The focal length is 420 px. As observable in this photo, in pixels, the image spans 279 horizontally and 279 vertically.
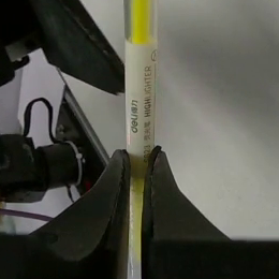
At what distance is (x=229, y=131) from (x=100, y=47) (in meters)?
0.220

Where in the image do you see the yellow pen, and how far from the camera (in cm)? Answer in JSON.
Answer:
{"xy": [138, 10], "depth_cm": 11.6}

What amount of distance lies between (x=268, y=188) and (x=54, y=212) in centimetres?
52.3

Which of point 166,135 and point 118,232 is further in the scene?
point 166,135

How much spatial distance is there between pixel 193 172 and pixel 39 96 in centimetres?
44.5

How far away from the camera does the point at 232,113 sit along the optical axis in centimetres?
34.7

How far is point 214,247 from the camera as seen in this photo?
0.035 m

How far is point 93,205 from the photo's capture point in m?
0.096

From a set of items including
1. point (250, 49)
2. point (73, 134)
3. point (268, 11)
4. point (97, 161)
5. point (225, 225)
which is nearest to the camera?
point (268, 11)

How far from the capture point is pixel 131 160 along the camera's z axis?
136 millimetres

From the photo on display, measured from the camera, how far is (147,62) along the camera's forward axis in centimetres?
12.5

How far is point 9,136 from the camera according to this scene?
546 mm

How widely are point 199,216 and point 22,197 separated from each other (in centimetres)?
48.9

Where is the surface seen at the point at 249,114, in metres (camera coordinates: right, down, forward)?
(0.088, -0.020, 0.331)

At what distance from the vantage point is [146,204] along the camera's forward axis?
9.6 cm

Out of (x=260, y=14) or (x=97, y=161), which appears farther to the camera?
(x=97, y=161)

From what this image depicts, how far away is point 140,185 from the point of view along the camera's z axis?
109 mm

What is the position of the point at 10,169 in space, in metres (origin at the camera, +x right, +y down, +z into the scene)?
(-0.156, 0.037, 0.521)
